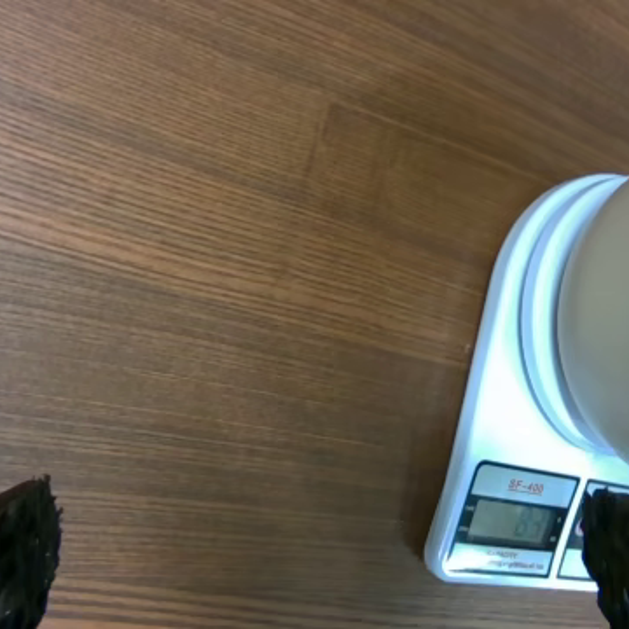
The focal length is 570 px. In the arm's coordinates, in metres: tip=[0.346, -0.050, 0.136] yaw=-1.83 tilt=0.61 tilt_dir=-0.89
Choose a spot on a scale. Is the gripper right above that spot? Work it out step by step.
Scale: at (533, 460)
Spot straight below the gripper: (194, 403)
Offset right in the picture ~ 0.158 m
Offset up in the picture ~ -0.030 m
Picture right, in the arm's axes = (cos(yaw), sin(yaw)) = (cos(-1.83), sin(-1.83)) = (-0.256, -0.967)
Picture up, in the arm's axes = (-sin(yaw), cos(yaw)) = (0.967, -0.256)
Move = offset right * picture right + offset up * picture up = 0.158 * (-0.256, -0.967) + (-0.030) * (0.967, -0.256) = (-0.069, -0.145) m
New position = tip + move = (0.346, -0.050) + (-0.069, -0.145) = (0.277, -0.195) m
Length of the move = sqrt((-0.069)**2 + (-0.145)**2) = 0.161 m
Lined up (within 0.02 m)? 0.161 >= 0.02, so no
